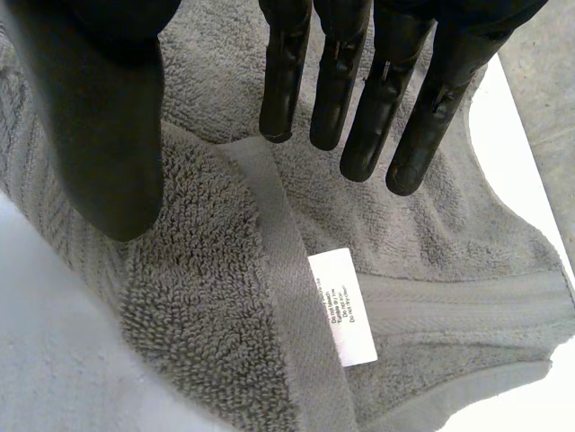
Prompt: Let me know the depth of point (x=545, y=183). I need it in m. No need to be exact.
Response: Its depth is about 0.52 meters.

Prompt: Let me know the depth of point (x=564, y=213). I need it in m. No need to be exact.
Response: Its depth is about 0.50 meters.

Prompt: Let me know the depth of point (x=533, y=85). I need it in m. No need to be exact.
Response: Its depth is about 0.55 meters.

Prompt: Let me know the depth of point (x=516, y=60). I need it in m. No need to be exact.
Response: Its depth is about 0.58 meters.

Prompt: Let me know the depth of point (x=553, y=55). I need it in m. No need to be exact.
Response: Its depth is about 0.54 meters.

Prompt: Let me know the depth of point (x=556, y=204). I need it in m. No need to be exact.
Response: Its depth is about 0.51 meters.

